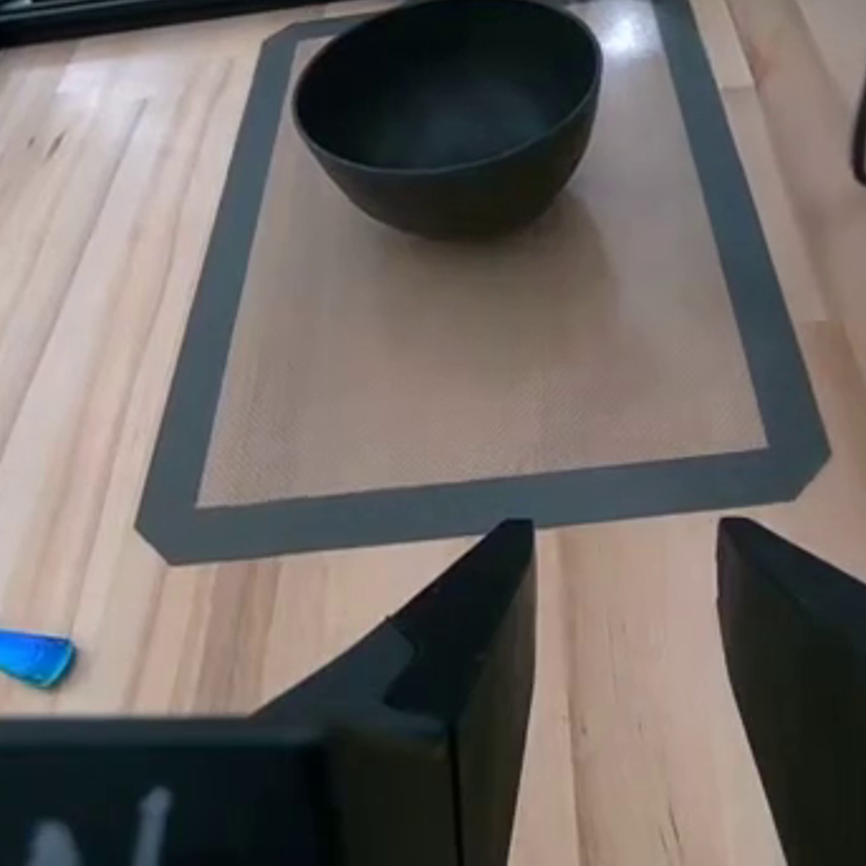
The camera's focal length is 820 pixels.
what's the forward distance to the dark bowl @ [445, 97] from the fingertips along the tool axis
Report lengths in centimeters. 38.9
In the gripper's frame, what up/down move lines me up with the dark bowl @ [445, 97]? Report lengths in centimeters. up by 6.9
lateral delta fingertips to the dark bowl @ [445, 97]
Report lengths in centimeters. left by 7.4
